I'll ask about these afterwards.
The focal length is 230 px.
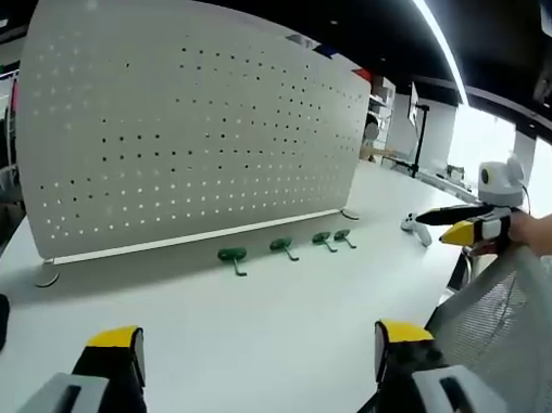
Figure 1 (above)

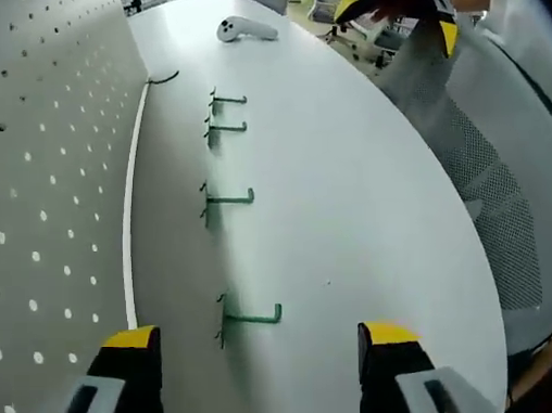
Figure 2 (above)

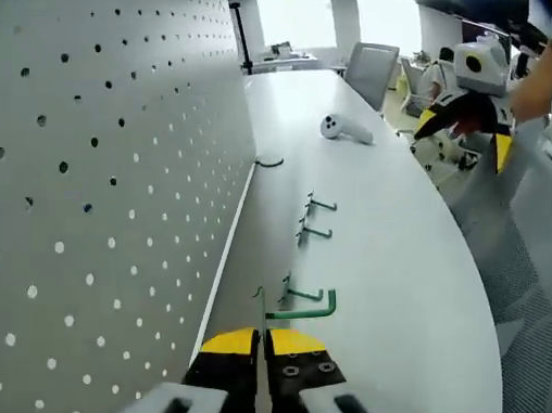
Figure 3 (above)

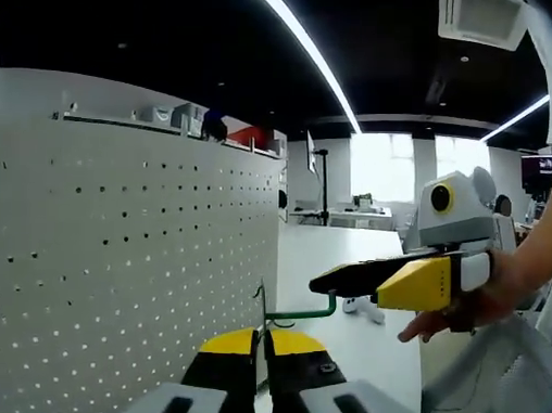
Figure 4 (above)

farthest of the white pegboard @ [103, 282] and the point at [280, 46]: The point at [280, 46].
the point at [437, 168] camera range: 4587 millimeters.
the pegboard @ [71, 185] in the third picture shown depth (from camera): 76 millimeters.
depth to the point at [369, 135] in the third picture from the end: 244 millimeters.
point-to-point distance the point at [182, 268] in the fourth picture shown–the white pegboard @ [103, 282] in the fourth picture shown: 109 millimeters.
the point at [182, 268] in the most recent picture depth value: 267 millimeters.
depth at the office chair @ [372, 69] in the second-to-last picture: 929 millimeters.
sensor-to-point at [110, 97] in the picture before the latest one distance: 95 millimeters.
